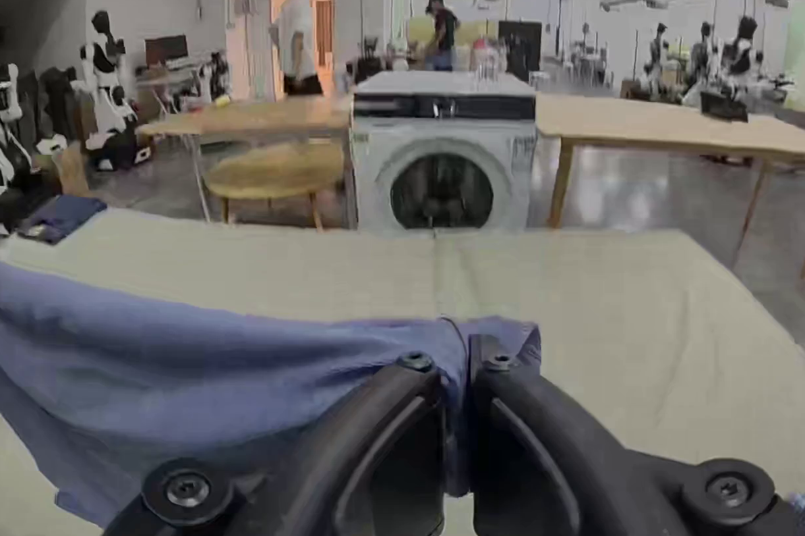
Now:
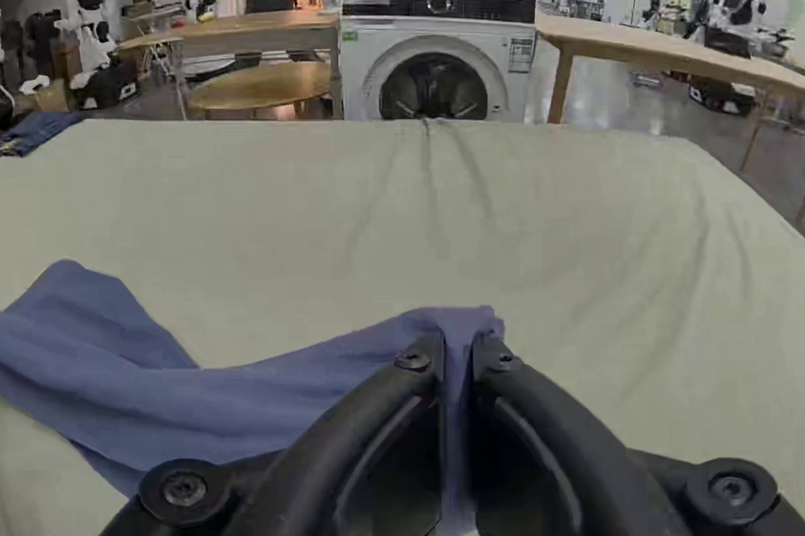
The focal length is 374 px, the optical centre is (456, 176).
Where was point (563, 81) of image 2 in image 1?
[565, 168]
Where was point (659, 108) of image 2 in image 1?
[664, 166]
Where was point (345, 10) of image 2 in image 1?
[355, 112]
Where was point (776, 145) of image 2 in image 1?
[780, 192]
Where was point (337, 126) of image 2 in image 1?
[353, 239]
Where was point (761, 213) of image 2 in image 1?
[744, 308]
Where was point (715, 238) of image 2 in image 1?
[693, 345]
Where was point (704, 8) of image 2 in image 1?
[704, 59]
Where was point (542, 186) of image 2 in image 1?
[539, 305]
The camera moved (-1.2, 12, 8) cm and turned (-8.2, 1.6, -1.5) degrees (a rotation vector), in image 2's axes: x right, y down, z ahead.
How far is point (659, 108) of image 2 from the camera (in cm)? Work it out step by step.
In image 1: (664, 166)
Lens distortion: too large to triangulate
Depth ≈ 315.2 cm
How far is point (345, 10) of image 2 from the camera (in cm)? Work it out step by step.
In image 1: (355, 112)
Lens distortion: too large to triangulate
Depth ≈ 100.7 cm
